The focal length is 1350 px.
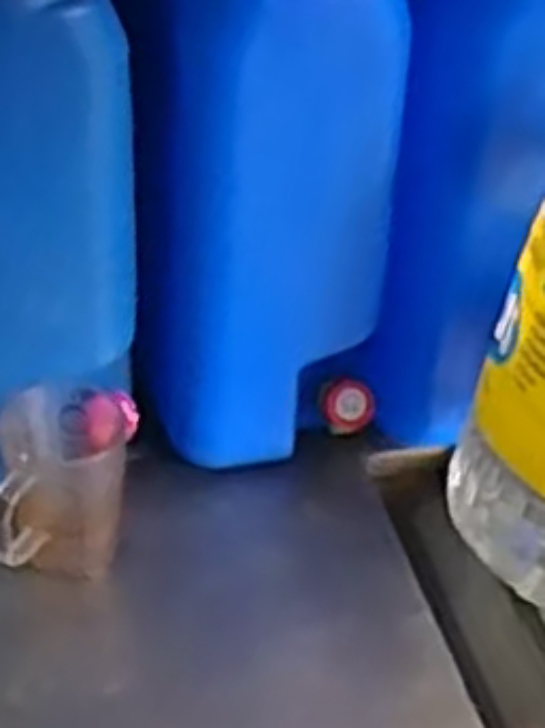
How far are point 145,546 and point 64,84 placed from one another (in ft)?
1.138

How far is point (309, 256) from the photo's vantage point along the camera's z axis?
97.2 centimetres

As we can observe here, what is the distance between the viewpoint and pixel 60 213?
0.894 metres

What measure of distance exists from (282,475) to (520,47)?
36.3cm

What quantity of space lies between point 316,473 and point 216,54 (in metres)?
0.344

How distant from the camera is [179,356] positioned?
1000mm

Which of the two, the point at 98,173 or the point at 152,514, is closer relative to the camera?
the point at 98,173

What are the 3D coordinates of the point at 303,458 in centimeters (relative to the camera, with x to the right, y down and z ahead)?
(2.4, 7.5, 106.7)

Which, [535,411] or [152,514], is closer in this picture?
[535,411]

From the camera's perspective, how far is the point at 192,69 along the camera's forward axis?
0.898 m

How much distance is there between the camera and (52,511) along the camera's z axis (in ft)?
2.990

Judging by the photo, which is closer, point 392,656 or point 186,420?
point 392,656

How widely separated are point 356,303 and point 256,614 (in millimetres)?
239

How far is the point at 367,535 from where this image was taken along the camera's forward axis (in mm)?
1003

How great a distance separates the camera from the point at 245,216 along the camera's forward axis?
0.934 m

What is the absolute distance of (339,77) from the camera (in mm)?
903

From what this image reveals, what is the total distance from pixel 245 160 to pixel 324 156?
0.057 meters

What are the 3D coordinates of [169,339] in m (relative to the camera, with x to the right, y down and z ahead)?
(-0.077, -0.018, 0.997)

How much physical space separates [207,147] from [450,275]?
0.671ft

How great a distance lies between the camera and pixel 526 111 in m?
0.928

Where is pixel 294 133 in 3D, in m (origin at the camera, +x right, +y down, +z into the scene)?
(0.014, -0.155, 0.914)
